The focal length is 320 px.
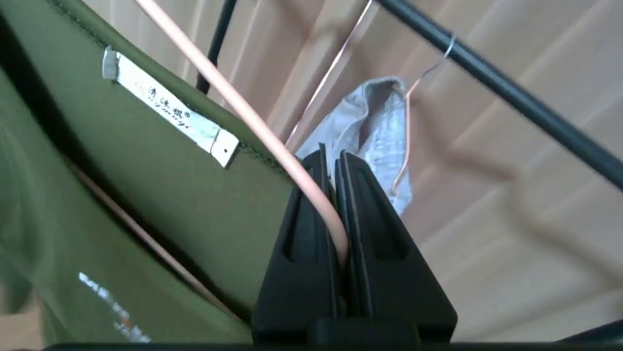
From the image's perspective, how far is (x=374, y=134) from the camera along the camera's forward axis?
1.478 feet

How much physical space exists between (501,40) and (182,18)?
0.773 metres

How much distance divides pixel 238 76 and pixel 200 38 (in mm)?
178

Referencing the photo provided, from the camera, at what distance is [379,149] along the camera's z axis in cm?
43.2

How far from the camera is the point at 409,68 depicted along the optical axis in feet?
1.939

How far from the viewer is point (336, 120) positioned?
0.584m

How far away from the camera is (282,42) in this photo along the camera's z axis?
657 mm

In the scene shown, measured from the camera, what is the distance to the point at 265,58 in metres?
0.689

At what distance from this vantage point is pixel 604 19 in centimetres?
43.0

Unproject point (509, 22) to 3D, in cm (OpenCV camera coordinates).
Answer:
(31.1, -24.0, 48.8)

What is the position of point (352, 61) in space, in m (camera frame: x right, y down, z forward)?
(0.080, -0.220, 0.605)

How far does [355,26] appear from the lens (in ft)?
1.912

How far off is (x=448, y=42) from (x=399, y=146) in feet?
0.446

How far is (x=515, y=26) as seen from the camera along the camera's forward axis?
0.486 meters

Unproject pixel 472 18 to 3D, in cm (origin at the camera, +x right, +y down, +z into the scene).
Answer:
(26.4, -25.9, 51.0)
